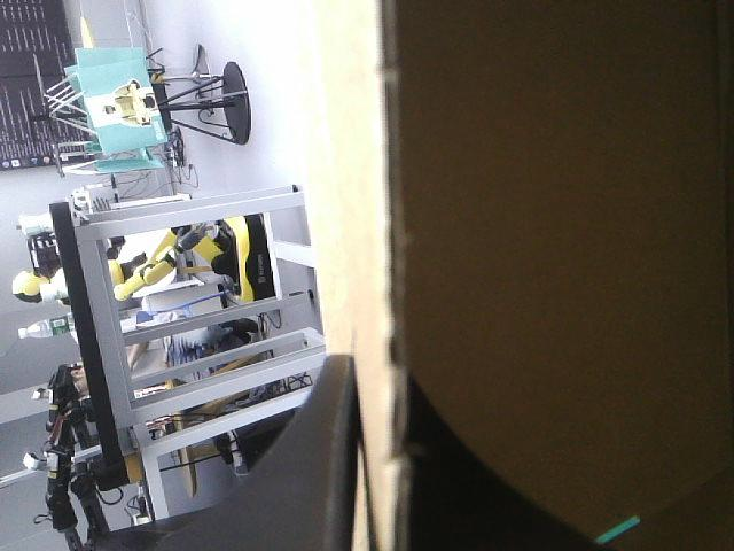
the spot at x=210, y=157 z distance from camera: 430 cm
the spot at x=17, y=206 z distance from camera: 465 cm
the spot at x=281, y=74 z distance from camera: 285 cm
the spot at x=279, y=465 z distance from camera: 8 cm
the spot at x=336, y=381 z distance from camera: 10 cm
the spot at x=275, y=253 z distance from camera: 297 cm
